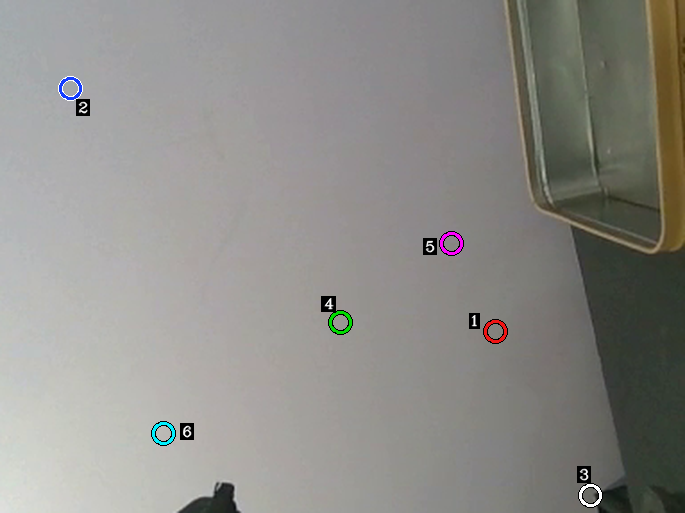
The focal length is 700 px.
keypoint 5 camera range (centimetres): 64
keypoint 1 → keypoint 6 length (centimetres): 31
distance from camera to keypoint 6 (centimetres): 62
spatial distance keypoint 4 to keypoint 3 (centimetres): 29
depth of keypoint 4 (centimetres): 63
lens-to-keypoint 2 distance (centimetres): 64
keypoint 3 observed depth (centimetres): 64
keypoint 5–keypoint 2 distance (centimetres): 36
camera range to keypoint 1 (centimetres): 64
